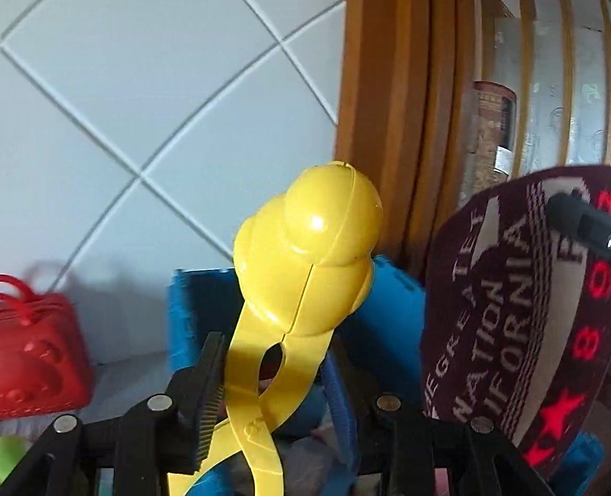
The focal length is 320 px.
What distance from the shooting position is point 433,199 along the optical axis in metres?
0.87

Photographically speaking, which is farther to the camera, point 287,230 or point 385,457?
point 287,230

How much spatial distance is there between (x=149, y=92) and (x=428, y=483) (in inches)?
25.01

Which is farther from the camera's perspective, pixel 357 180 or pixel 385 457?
pixel 357 180

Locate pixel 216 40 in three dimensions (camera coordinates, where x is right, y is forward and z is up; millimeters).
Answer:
(-163, 521, 415)

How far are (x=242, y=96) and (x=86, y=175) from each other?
0.35 metres

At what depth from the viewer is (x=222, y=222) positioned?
0.68 metres

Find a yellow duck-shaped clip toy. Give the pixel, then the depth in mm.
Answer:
(308, 263), 95 mm

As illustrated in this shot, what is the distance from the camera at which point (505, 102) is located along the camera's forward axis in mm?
918

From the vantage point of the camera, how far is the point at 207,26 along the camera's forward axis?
497 mm

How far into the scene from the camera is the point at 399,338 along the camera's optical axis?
556 mm

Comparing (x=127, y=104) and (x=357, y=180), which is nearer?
(x=357, y=180)

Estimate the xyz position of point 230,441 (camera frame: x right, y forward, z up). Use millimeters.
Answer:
(-28, 108, -77)

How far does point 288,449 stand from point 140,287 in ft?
1.49

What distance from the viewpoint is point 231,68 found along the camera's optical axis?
564 mm

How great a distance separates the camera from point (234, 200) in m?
0.68

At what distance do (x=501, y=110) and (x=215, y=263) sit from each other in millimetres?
1090

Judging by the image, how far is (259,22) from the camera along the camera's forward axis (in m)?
0.55

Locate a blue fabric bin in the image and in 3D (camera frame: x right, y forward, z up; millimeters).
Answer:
[391, 304], at (163, 583, -105)

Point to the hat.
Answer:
(516, 315)

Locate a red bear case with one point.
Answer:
(16, 367)
